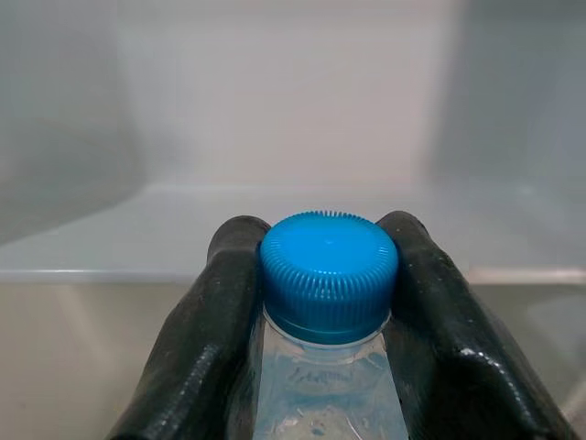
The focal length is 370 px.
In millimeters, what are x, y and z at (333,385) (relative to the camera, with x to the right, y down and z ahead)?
(10, 40, 87)

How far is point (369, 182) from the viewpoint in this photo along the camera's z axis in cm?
19.1

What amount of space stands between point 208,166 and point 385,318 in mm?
137

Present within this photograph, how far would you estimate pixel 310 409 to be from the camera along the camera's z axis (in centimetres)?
9.3

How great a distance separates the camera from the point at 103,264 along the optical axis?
0.154 meters

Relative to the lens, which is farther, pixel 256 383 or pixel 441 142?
pixel 441 142

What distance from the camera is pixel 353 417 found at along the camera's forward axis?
0.093m

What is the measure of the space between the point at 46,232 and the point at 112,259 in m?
0.039

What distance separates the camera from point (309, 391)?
0.089 meters

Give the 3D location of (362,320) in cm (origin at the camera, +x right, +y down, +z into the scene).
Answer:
(1.4, 2.1, 7.3)

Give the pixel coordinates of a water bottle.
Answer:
[327, 368]

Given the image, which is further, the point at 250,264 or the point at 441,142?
the point at 441,142

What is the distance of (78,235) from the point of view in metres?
0.167

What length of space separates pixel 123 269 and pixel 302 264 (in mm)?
106

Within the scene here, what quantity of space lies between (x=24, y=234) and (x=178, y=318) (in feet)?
0.482

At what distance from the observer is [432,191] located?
7.42 inches

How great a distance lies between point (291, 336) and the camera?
7.7 centimetres

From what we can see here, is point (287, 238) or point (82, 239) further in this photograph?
point (82, 239)
